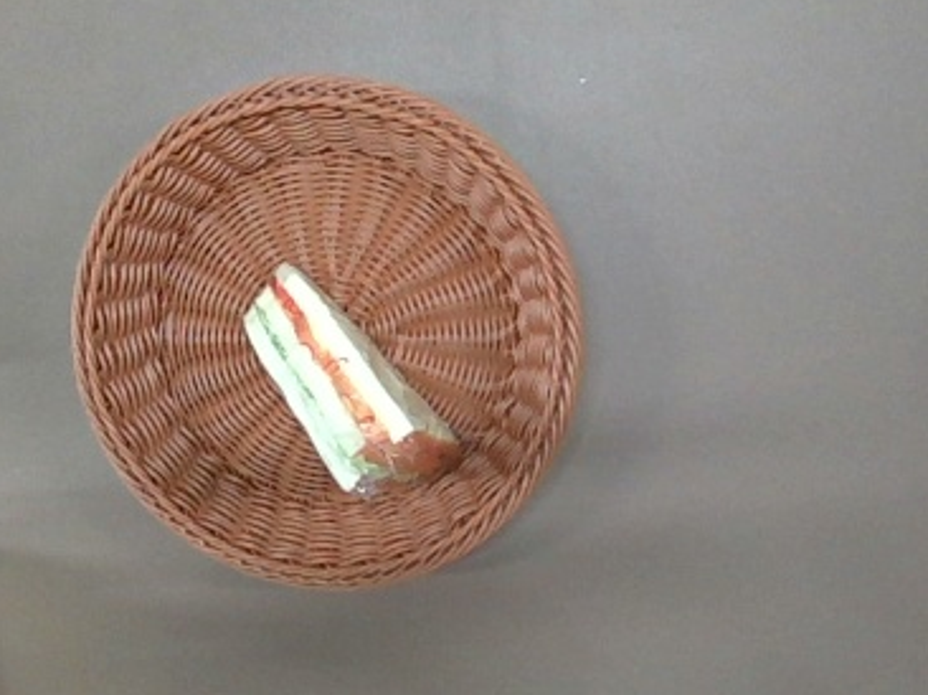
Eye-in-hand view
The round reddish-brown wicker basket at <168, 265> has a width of 289 mm.
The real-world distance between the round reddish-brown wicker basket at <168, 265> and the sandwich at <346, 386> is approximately 157 mm.
